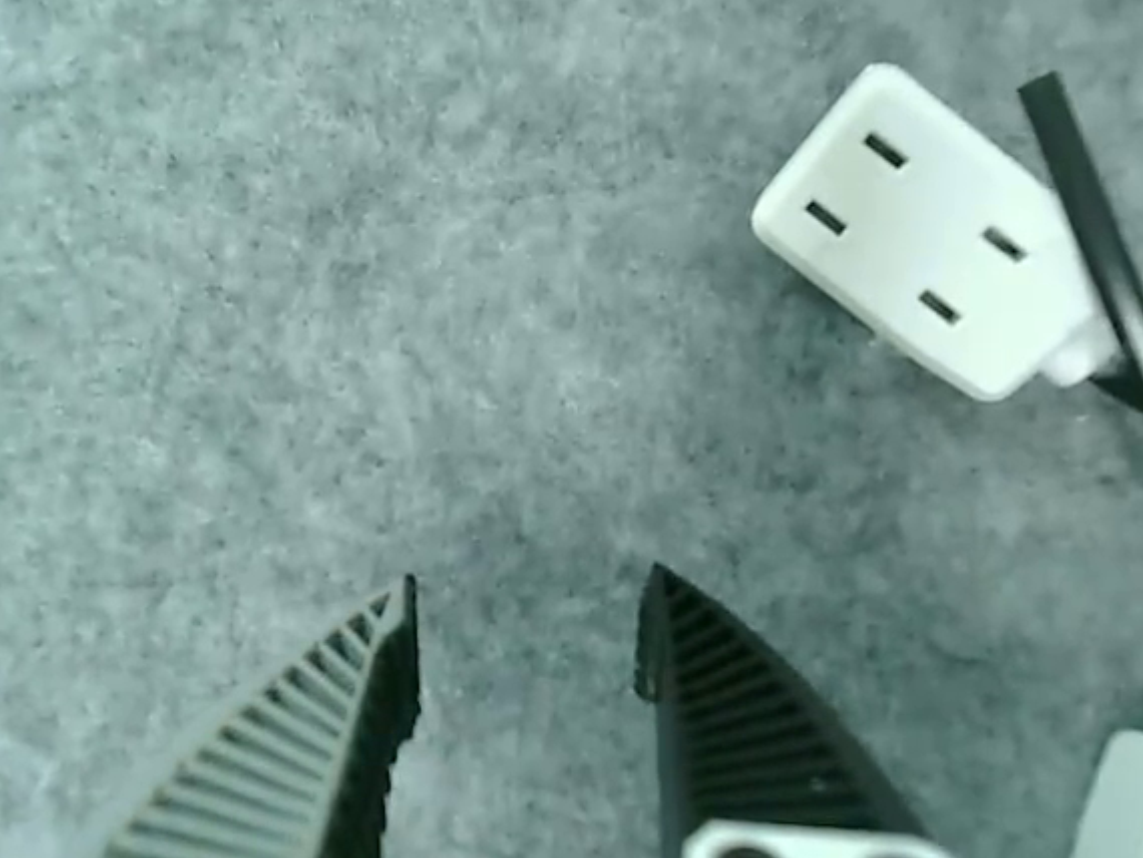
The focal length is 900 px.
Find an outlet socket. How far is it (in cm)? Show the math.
Position in the image: (933, 235)
Edges: (807, 136), (1098, 369)
Size in pixels = √((1098 - 807)² + (369 - 136)²) = 373 px
Real size ≈ 5.8 cm
Distance = focal length · real size / size in pixels = 900 · 5.8 / 373 = 14.0 cm
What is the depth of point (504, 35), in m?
0.157
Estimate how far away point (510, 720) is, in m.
0.146
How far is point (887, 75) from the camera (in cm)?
12.9
